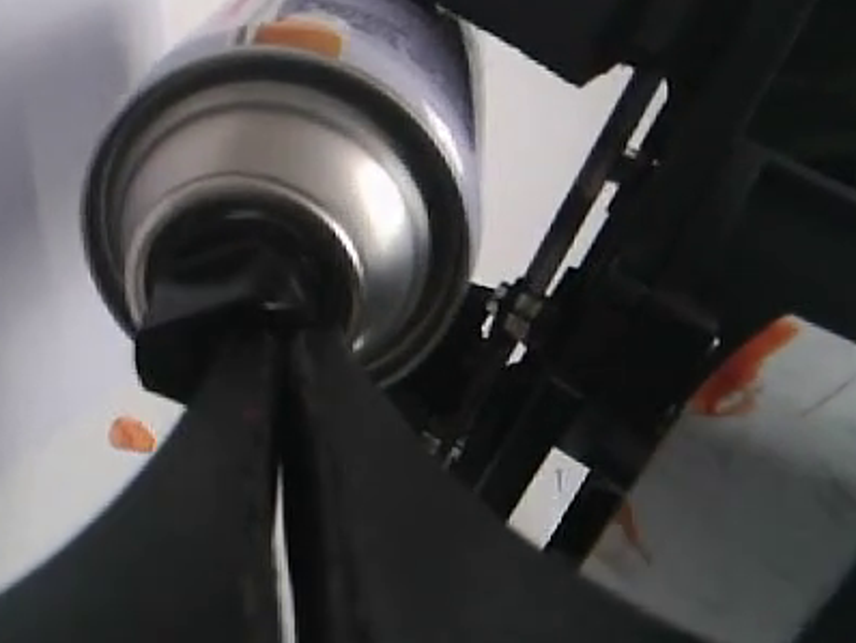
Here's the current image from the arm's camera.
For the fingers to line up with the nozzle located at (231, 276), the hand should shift 7mm to the left.
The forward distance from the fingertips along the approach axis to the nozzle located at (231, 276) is 8mm.
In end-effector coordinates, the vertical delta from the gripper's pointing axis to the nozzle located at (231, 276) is 18mm up.
